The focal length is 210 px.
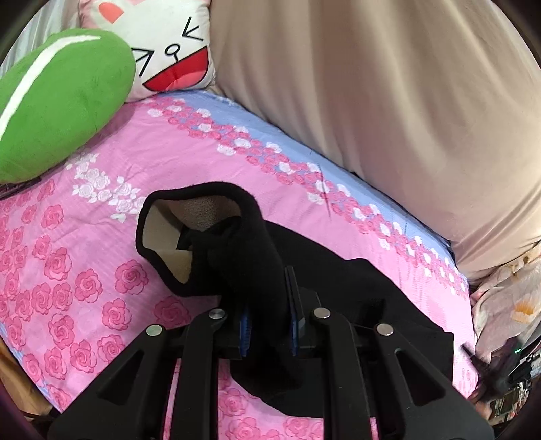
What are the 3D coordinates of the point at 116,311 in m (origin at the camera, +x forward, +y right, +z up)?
(0.139, -0.141, -0.085)

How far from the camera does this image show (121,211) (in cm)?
20.2

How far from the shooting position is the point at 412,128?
318 mm

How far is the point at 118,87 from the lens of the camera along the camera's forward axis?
0.211 meters

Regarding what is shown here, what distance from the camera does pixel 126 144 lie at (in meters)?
0.266

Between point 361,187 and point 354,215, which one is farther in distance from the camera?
point 361,187

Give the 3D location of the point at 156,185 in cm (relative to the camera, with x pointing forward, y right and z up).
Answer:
(24.8, -15.2, 4.6)

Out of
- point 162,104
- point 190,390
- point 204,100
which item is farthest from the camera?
point 204,100

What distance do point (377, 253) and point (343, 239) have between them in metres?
0.094

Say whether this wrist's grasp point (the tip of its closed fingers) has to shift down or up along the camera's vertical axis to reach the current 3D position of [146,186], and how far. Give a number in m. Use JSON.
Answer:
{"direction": "up", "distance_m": 0.079}

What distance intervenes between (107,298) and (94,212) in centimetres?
10.6

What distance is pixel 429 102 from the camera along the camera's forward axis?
0.268 metres

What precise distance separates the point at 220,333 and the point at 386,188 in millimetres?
550

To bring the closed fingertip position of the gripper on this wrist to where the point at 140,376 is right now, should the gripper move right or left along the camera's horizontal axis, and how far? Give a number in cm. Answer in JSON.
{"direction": "left", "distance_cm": 4.0}

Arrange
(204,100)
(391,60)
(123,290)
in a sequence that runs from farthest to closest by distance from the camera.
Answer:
(204,100)
(391,60)
(123,290)

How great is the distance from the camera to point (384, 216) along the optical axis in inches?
18.95

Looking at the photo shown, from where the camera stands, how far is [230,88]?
477 mm

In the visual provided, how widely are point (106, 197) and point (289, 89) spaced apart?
42.5 centimetres

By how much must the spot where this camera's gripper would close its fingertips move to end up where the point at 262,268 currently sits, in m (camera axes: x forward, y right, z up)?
(-0.049, -0.002, 0.016)

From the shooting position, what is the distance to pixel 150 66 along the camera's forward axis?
1.000ft

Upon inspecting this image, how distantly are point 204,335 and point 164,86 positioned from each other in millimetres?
536

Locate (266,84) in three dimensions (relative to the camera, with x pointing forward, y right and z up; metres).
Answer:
(0.423, -0.006, 0.323)

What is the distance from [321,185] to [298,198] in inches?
3.78

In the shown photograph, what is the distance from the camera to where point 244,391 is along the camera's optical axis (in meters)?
0.143

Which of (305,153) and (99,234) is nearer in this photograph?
(99,234)

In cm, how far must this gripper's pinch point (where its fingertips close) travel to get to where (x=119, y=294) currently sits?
14.8

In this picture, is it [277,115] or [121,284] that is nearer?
[121,284]
